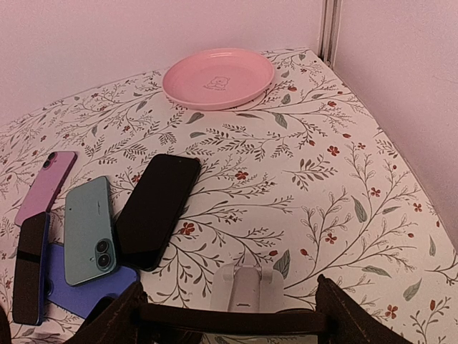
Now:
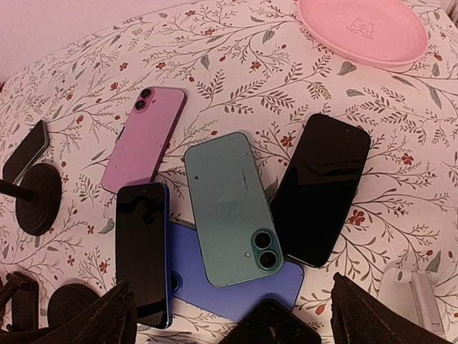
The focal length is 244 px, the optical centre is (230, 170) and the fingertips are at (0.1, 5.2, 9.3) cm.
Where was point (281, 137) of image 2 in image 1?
[132, 176]
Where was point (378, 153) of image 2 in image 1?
[211, 175]
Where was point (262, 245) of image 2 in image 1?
[101, 250]
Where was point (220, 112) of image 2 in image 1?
[95, 165]
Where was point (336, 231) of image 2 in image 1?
[163, 240]
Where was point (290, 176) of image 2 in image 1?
[130, 202]
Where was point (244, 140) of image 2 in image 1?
[104, 180]
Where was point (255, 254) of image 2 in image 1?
[96, 257]
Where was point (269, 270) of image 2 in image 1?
[104, 269]
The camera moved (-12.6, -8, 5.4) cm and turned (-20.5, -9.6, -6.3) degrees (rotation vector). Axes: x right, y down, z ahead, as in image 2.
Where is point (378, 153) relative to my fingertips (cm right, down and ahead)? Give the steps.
Match in image 1: (211, 175)
Lens distortion: too large to triangulate
Estimated depth ≈ 22.5 cm
Right of the camera ≈ 15.7 cm
Down from the camera ≈ -1.8 cm
Offset = (right, down, depth) - fingertips = (15.7, -1.8, 22.5) - (0.1, 5.2, 9.3) = (15.6, -7.0, 13.2) cm
Would the fingertips close on that exact spot? no
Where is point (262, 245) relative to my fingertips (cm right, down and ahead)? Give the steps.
Match in image 1: (101, 250)
Lens distortion: too large to triangulate
Estimated depth ≈ 20.3 cm
Right of the camera ≈ 2.8 cm
Down from the camera ≈ 6.5 cm
Offset = (right, down, depth) - fingertips = (2.8, 6.5, 20.3) - (0.1, 5.2, 9.3) = (2.7, 1.3, 11.0) cm
Would the fingertips close on that exact spot? no
